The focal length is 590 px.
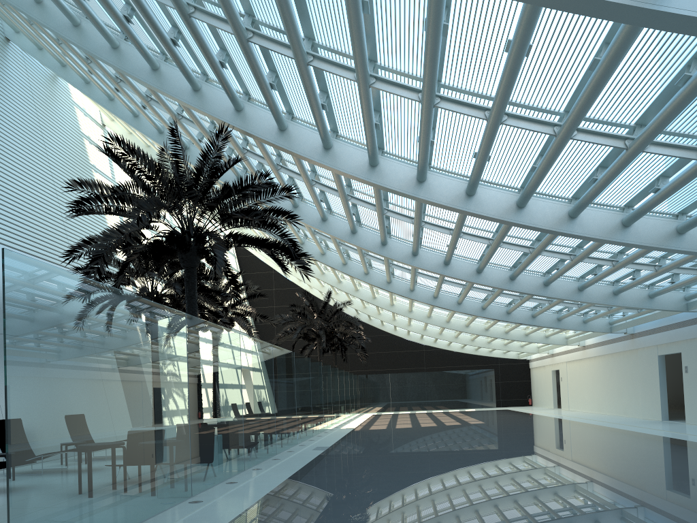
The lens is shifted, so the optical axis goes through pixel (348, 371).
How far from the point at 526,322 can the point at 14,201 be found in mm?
17604

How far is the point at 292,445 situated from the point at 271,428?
101 inches

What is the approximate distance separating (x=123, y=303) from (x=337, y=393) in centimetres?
2142

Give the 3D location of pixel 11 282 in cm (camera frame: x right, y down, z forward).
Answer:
(-269, -72, 475)

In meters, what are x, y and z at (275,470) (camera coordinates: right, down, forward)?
(-1.40, 1.89, 11.33)

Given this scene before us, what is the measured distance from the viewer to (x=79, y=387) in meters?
5.68

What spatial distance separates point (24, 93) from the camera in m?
18.9

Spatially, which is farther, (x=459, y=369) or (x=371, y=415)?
(x=459, y=369)

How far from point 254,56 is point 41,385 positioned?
20.9 ft

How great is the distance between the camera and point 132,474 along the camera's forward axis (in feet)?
21.9

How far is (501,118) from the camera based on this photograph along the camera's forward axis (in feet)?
26.2

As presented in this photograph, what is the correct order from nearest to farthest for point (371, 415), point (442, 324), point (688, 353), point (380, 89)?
point (380, 89) → point (688, 353) → point (442, 324) → point (371, 415)

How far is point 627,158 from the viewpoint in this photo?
8142 millimetres

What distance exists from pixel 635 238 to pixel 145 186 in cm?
889

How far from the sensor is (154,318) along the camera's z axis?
746cm

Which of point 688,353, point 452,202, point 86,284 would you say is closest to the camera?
point 86,284

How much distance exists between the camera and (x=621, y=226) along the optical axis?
425 inches

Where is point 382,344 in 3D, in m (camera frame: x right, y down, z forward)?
(2.44, -1.92, 42.10)

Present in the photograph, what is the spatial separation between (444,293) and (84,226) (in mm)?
13270

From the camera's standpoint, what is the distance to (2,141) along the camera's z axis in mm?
16921

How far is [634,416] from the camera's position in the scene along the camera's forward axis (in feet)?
75.3

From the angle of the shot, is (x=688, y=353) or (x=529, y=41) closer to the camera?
(x=529, y=41)

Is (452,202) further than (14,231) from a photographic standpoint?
No
